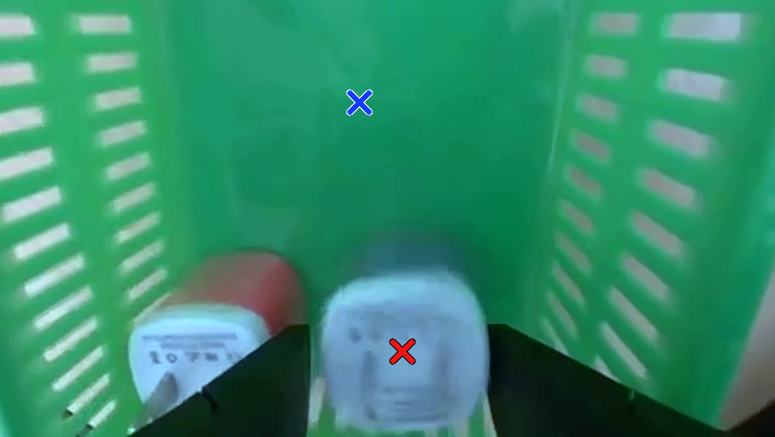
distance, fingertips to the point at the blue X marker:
56 millimetres
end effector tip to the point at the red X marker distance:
5 millimetres
